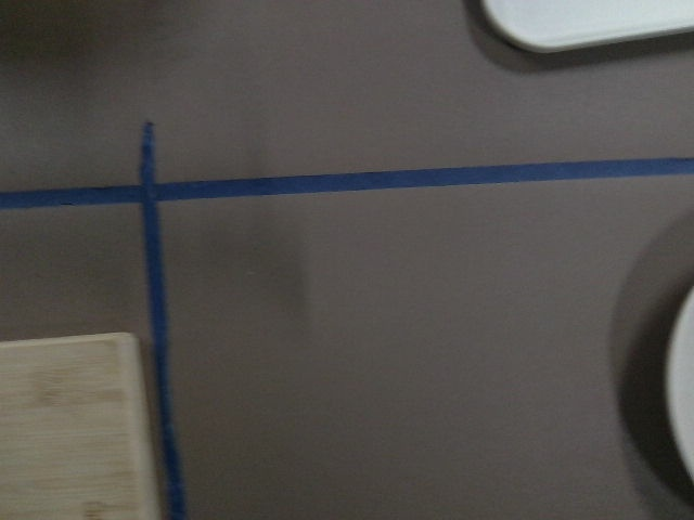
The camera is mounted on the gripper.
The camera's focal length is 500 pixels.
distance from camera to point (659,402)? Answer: ~0.282 m
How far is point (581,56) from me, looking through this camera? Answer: ~0.290 m
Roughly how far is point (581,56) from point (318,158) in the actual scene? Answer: ~0.163 m
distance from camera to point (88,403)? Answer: ~0.268 m
